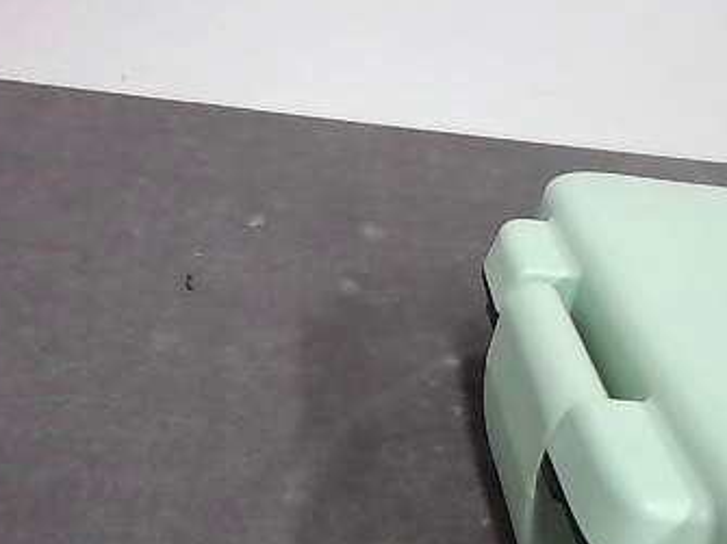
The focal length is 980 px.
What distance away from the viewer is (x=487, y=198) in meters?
0.608

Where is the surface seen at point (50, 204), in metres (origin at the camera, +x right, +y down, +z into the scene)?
(-0.158, -0.033, 0.513)

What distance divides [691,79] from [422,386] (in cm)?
43.1

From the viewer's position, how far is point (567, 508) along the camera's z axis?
252mm

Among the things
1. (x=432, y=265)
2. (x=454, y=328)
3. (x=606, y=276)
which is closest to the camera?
(x=606, y=276)

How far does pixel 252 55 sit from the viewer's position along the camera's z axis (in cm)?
69.0

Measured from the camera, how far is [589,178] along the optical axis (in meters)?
0.394

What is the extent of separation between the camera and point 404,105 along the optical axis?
71.2cm

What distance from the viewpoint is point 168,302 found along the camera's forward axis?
43.5 cm

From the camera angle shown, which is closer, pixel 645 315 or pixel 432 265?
pixel 645 315

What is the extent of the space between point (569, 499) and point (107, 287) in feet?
0.842

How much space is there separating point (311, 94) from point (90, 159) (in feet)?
0.602

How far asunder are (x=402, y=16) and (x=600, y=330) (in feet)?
1.402

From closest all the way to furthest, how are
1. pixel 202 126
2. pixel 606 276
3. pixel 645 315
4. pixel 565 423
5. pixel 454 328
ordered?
pixel 565 423 < pixel 645 315 < pixel 606 276 < pixel 454 328 < pixel 202 126

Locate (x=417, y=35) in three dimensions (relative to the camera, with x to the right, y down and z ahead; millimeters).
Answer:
(38, -161, 693)

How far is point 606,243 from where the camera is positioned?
1.112ft

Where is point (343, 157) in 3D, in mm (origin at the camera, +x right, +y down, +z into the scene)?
(-12, -73, 640)

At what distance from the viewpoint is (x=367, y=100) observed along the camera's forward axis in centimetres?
70.9

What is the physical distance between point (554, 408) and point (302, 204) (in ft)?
1.000

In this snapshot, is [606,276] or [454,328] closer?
[606,276]

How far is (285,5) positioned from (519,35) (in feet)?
0.531

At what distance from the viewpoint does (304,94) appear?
0.703 metres

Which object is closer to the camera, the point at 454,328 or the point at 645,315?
the point at 645,315
